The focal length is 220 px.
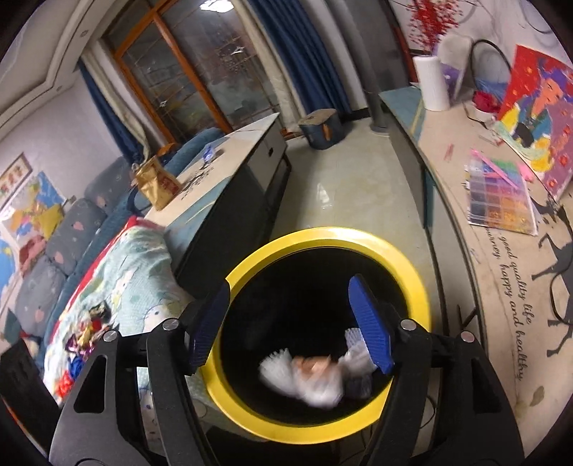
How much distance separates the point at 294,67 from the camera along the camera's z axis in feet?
4.715

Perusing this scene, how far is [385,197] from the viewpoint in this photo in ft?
3.261

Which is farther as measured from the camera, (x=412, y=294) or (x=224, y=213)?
(x=224, y=213)

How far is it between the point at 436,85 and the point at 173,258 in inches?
39.93

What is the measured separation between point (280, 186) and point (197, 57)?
183.1 cm

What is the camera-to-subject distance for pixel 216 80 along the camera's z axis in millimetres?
1900

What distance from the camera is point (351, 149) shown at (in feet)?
4.731

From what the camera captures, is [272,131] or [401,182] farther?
[272,131]

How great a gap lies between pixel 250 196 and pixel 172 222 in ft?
1.238

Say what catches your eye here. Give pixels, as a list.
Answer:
- blurred white wrapper (314, 382)

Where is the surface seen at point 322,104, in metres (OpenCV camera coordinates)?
(0.297, -1.025, 1.610)

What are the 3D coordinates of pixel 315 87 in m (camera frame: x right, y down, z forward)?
(0.231, -1.134, 1.509)

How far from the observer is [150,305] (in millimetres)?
270

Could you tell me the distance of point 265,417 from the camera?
16.1cm

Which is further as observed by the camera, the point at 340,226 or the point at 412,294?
the point at 340,226

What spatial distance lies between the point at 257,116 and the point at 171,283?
88.87 inches

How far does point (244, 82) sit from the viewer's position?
1908mm

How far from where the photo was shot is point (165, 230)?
0.800 meters
